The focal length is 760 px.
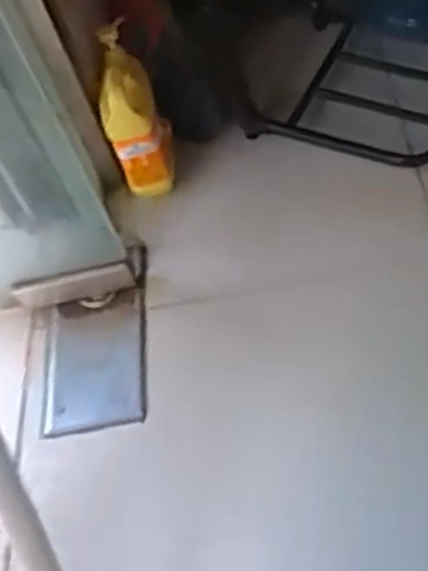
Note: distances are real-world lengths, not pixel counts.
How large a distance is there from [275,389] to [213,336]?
119 millimetres

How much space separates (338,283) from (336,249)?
5.3cm

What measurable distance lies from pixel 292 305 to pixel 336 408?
0.527 ft

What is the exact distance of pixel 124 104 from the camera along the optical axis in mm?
1094

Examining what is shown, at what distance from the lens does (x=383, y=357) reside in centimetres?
110.2

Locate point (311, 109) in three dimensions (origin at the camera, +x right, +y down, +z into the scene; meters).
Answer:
(0.164, -0.298, 1.255)

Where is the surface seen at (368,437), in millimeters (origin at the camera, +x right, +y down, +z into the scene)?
(217, 207, 1079)

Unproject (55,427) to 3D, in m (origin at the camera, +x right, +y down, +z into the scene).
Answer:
(-0.202, 0.180, 1.082)

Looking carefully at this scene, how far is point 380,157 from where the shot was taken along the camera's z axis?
117.3cm

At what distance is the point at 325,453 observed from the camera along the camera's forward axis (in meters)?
1.083

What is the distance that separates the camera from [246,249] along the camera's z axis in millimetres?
1195

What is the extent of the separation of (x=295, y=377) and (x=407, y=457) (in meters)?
0.188

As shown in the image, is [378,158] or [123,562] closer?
[123,562]

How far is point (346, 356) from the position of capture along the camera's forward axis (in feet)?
3.658

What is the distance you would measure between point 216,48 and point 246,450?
2.336ft

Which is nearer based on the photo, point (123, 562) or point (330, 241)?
point (123, 562)

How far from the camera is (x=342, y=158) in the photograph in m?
1.201

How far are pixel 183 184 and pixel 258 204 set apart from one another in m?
0.134

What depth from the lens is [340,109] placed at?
123.4 centimetres

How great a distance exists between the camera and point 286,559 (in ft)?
3.398
